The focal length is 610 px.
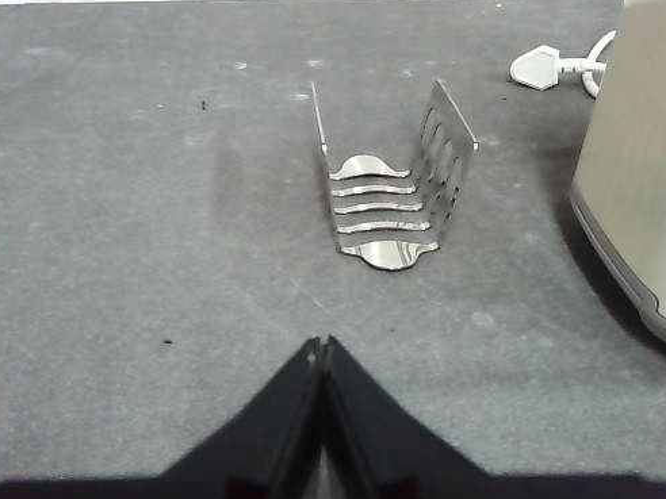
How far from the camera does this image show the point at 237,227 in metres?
0.34

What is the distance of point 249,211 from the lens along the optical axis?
0.35 metres

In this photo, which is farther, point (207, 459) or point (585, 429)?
point (585, 429)

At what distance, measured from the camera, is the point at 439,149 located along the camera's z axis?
349 mm

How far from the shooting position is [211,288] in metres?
0.30

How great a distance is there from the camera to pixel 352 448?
3.43 inches

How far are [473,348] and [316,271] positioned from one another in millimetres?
86

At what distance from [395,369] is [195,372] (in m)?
0.08

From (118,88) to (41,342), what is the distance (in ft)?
0.91

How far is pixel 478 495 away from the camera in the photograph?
0.182 feet

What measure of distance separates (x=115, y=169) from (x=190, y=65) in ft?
0.58

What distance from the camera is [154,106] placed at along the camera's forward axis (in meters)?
0.46

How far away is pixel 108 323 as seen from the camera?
27.7 centimetres

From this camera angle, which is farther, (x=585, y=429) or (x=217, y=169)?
(x=217, y=169)

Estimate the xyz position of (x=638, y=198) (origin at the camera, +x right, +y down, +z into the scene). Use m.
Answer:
(0.129, -0.022, 0.262)

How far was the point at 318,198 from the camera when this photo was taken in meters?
0.36

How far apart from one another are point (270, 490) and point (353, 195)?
0.980 feet

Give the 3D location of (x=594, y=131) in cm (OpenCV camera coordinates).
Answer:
(12.9, -5.8, 30.6)

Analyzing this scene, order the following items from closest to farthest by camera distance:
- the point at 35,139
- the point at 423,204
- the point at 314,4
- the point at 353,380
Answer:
1. the point at 353,380
2. the point at 423,204
3. the point at 35,139
4. the point at 314,4

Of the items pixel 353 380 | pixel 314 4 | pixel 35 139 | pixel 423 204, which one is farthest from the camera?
pixel 314 4

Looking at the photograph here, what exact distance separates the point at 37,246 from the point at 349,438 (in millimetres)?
281

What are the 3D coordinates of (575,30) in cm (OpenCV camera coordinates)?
(24.1, -21.8, 61.2)

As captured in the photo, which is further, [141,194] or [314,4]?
[314,4]
